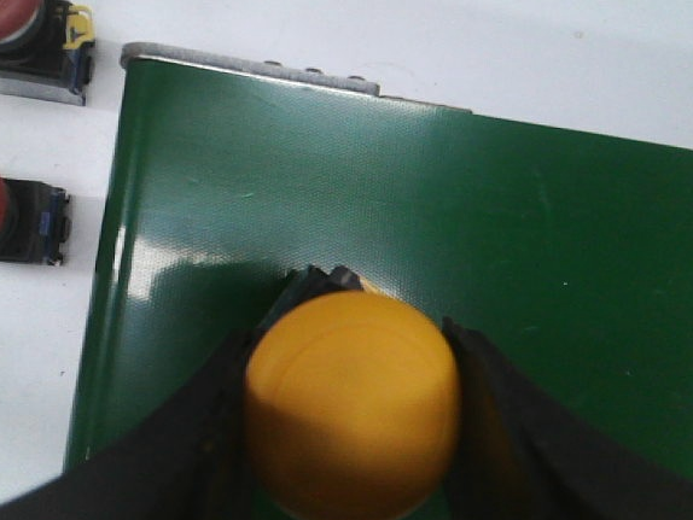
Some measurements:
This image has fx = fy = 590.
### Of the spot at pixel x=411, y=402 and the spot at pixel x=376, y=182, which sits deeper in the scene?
The spot at pixel x=376, y=182.

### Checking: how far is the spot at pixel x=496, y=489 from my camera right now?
9.0 cm.

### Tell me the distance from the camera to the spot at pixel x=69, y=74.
21.5 cm.

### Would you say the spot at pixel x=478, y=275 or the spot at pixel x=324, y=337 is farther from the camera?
The spot at pixel x=478, y=275.

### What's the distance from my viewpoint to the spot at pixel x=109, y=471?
7.2 cm.

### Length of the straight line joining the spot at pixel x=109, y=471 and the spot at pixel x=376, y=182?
13.2 cm.

